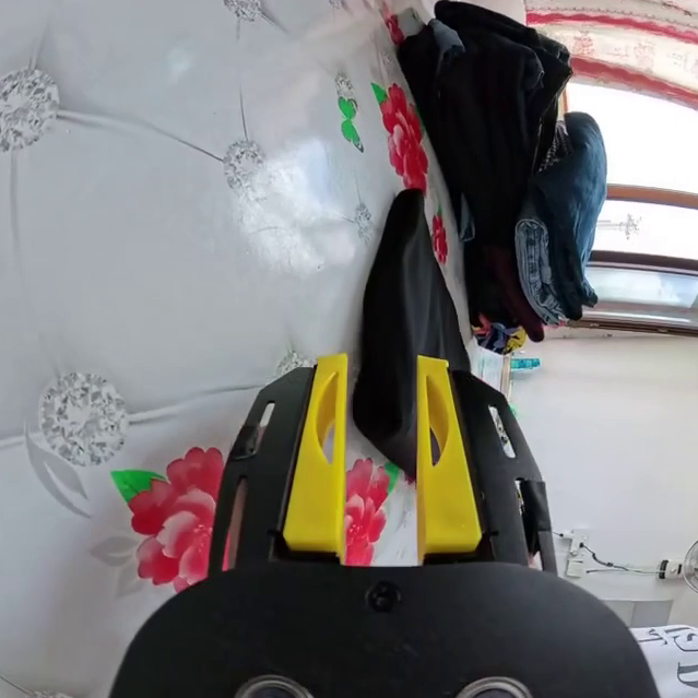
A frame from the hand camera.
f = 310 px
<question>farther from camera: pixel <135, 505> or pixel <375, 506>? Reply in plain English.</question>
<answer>It would be pixel <375, 506>.</answer>
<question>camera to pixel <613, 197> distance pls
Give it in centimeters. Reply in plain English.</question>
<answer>Approximately 129.6 centimeters.</answer>
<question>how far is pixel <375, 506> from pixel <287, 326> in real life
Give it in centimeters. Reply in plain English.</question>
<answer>About 19.6 centimeters apart.</answer>
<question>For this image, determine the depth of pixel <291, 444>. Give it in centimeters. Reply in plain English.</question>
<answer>Estimated at 8.4 centimeters.</answer>
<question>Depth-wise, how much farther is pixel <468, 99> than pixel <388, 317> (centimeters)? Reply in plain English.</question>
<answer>6.7 centimeters farther.</answer>
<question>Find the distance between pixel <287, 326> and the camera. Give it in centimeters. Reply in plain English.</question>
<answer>About 17.3 centimeters from the camera.</answer>
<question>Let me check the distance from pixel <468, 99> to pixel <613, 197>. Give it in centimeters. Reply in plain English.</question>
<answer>Estimated: 185.8 centimeters.</answer>
